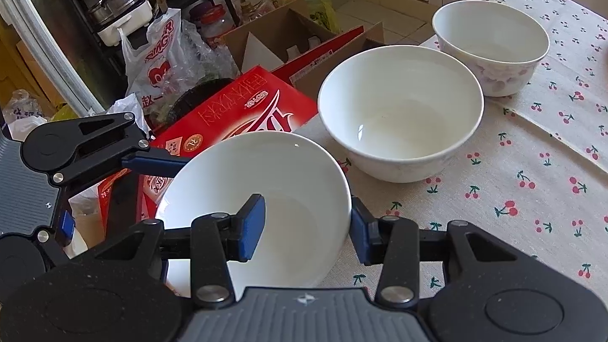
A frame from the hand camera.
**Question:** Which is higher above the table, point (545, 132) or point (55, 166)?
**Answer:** Point (55, 166).

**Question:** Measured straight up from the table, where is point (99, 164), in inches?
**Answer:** Approximately 3.7 in.

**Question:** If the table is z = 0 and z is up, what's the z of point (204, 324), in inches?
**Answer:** Approximately 5.6 in.

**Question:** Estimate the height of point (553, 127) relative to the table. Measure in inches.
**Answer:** Approximately 0.0 in.

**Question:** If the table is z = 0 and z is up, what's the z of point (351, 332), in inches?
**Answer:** Approximately 5.4 in.

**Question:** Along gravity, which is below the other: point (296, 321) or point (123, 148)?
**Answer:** Point (123, 148).

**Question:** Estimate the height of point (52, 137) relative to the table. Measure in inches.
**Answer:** Approximately 4.6 in.

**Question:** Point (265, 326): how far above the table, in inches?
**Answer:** Approximately 5.5 in.

